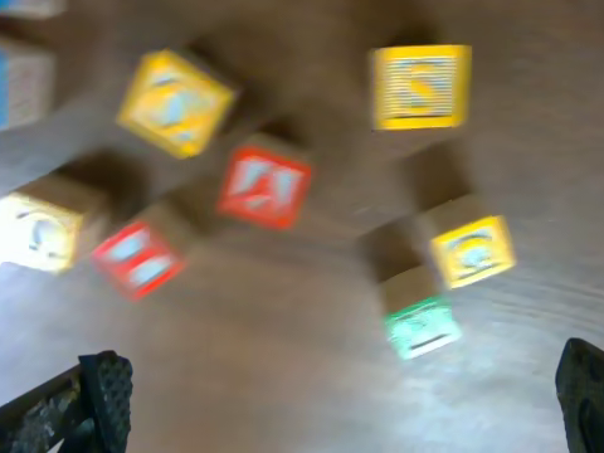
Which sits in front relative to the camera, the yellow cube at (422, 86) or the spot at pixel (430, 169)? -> the yellow cube at (422, 86)
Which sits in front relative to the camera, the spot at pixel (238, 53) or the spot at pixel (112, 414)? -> the spot at pixel (112, 414)
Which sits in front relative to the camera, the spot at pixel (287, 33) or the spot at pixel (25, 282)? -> the spot at pixel (287, 33)
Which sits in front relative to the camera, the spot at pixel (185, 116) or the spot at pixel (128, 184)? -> the spot at pixel (185, 116)
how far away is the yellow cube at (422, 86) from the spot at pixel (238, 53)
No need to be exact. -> 3in
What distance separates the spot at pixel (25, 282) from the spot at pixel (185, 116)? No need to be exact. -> 6in
